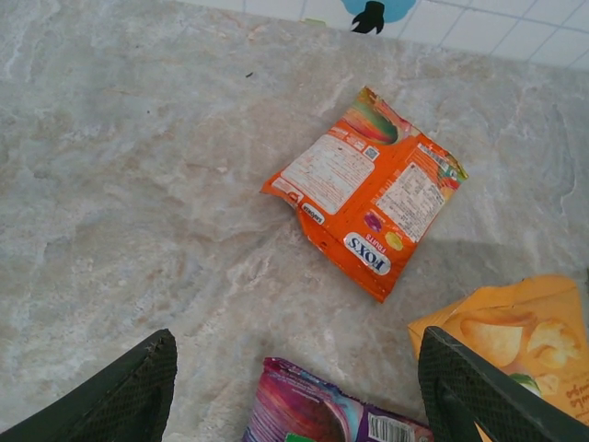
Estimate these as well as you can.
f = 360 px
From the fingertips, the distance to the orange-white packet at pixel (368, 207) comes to 9 inches.
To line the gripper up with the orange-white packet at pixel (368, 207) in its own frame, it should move 2 inches right and 2 inches down.
